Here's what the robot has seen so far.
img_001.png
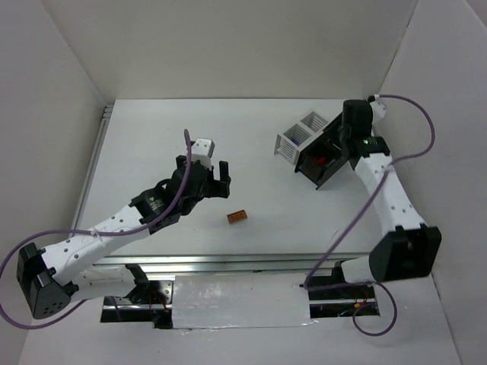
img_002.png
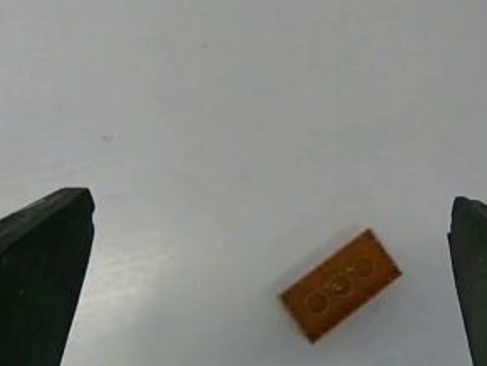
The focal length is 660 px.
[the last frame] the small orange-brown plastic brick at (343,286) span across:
3.1 cm
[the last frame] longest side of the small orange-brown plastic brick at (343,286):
6.4 cm
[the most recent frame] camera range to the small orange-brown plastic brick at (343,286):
36.2 cm
